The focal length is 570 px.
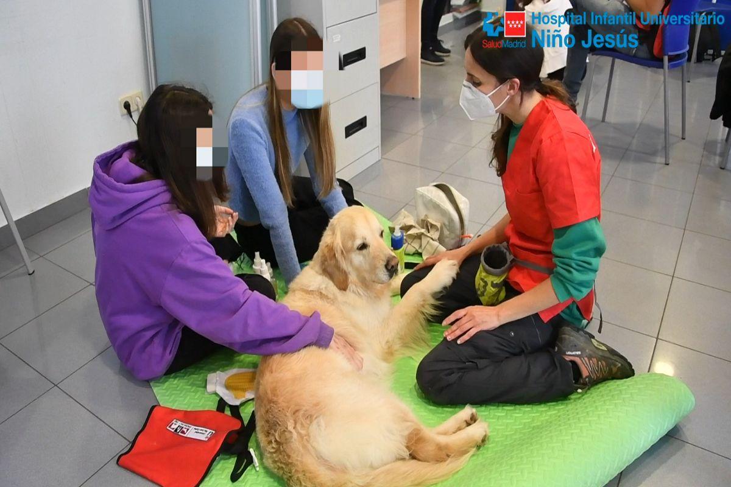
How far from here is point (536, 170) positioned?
1671 mm

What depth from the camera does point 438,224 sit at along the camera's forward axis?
2.59 meters

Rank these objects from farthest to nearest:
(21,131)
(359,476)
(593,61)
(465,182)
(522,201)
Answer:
(593,61) → (465,182) → (21,131) → (522,201) → (359,476)

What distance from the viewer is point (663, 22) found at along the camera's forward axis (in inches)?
130

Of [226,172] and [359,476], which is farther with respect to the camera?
[226,172]

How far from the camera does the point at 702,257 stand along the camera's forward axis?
8.87 feet

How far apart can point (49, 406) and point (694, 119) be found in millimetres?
4419

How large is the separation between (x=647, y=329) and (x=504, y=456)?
1.02 metres

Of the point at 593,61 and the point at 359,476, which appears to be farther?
the point at 593,61

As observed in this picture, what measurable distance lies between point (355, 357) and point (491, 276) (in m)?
0.53

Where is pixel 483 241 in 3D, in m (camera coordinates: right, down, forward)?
(0.45, -0.01, 2.16)

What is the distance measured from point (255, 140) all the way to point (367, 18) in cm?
144

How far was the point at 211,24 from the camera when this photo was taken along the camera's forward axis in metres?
2.88

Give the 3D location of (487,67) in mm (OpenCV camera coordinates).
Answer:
(357, -518, 1677)

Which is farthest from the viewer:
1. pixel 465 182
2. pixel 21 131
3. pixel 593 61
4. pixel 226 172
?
pixel 593 61

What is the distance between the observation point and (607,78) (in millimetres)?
5082

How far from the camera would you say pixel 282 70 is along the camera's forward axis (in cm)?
200

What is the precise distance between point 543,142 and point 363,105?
188cm

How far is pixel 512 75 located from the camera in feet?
5.44

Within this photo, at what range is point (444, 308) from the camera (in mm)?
2188

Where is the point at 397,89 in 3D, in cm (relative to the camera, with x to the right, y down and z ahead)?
(27, -132, 486)

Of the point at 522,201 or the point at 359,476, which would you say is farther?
the point at 522,201

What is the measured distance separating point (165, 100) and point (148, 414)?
1.01 meters
